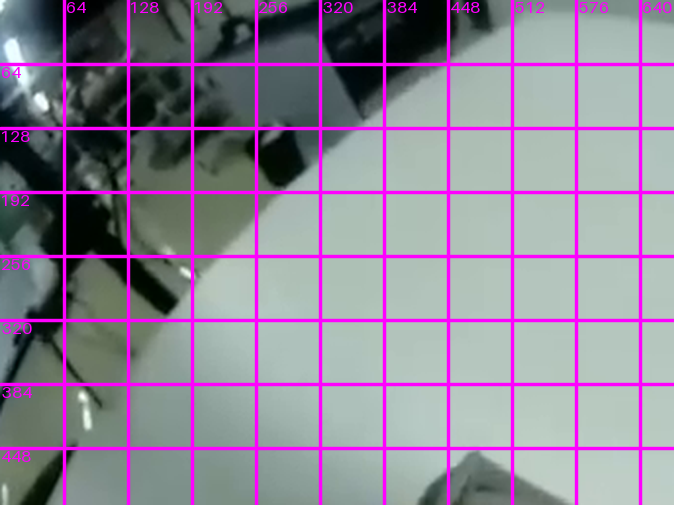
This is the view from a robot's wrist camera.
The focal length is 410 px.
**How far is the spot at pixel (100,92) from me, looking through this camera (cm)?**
About 316.5 centimeters.

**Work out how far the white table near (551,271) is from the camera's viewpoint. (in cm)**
About 23.2 centimeters.

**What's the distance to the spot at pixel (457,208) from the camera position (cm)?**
About 31.1 centimeters.

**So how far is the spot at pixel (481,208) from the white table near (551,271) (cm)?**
About 8.4 centimeters.

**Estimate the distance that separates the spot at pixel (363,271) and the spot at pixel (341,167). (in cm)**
About 16.9 centimeters.

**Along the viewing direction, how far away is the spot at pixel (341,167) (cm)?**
About 43.8 centimeters.

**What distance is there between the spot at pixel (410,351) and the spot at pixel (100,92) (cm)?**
About 401.6 centimeters.

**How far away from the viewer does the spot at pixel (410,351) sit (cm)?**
About 24.0 centimeters.

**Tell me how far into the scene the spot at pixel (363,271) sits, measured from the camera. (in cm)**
About 30.7 centimeters.

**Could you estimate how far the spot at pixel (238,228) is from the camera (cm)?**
About 206.1 centimeters.

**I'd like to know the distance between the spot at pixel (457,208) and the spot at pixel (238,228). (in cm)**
About 184.9 centimeters.

